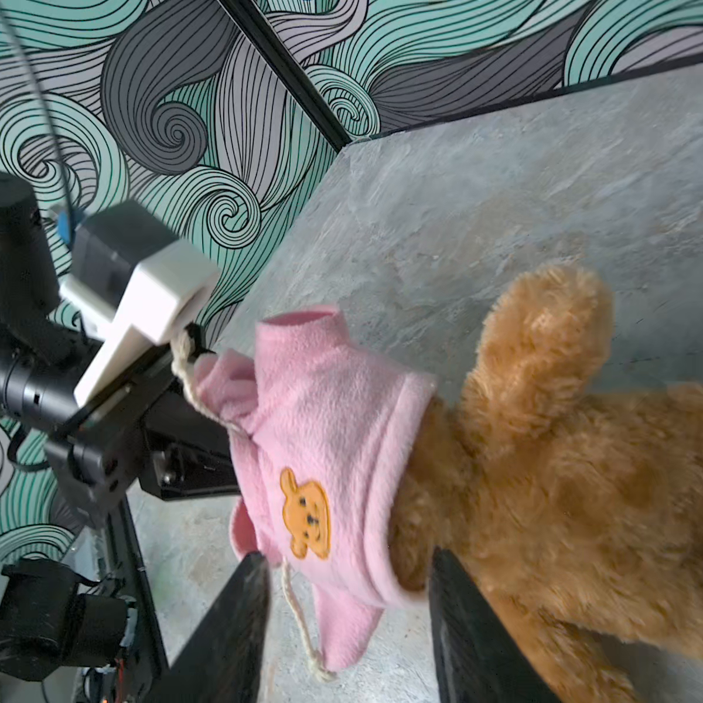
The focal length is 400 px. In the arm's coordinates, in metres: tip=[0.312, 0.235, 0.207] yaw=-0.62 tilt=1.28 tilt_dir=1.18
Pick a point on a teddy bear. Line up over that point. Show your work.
Teddy bear: at (679, 518)
Going straight down, the gripper lands at: (531, 642)
Error right in the picture ≈ 0.073 m
Error up in the picture ≈ 0.028 m
Picture right, in the arm's axes = (cos(yaw), sin(yaw)) = (cos(-0.62), sin(-0.62)) = (0.814, -0.581)
Picture up, in the arm's axes = (-sin(yaw), cos(yaw)) = (0.581, 0.814)
Move = error right × picture right + error up × picture up = 0.073 × (0.814, -0.581) + 0.028 × (0.581, 0.814) = (0.076, -0.020) m
Goal = tip + move = (0.312, 0.235) + (0.076, -0.020) = (0.388, 0.215) m
Distance to move = √(0.076² + (-0.020)²) = 0.079 m
Lined up already (within 0.02 m)? 0.079 ≥ 0.02, so no
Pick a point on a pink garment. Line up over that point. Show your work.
Pink garment: at (327, 406)
Going straight down, the gripper lands at: (531, 642)
Error right in the picture ≈ -0.033 m
Error up in the picture ≈ 0.076 m
Picture right, in the arm's axes = (cos(yaw), sin(yaw)) = (cos(-0.62), sin(-0.62)) = (0.814, -0.581)
Picture up, in the arm's axes = (-sin(yaw), cos(yaw)) = (0.581, 0.814)
Move = error right × picture right + error up × picture up = -0.033 × (0.814, -0.581) + 0.076 × (0.581, 0.814) = (0.017, 0.081) m
Goal = tip + move = (0.312, 0.235) + (0.017, 0.081) = (0.329, 0.316) m
Distance to move = √(0.017² + 0.081²) = 0.083 m
Lined up already (within 0.02 m)? 0.083 ≥ 0.02, so no
